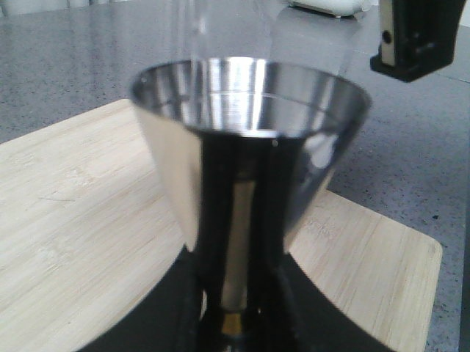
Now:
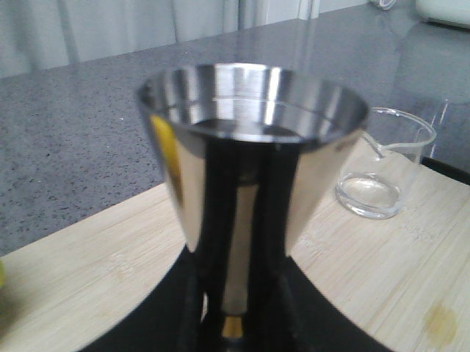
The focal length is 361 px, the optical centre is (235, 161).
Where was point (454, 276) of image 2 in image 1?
hidden
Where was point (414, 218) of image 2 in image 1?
hidden
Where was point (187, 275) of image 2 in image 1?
on the gripper
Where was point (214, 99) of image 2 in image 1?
moved
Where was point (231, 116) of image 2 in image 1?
moved
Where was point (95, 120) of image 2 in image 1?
out of view
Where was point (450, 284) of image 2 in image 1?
hidden
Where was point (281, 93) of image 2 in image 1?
moved
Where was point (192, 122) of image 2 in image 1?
moved
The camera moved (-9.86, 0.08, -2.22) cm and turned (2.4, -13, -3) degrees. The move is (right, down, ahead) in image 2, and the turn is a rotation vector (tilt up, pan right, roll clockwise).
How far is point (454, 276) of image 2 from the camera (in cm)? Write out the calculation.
In image 1: hidden, so can't triangulate
Estimated depth ~ 21.1 cm
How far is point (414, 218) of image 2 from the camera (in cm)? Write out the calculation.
In image 1: hidden, so can't triangulate
Estimated depth ~ 25.1 cm
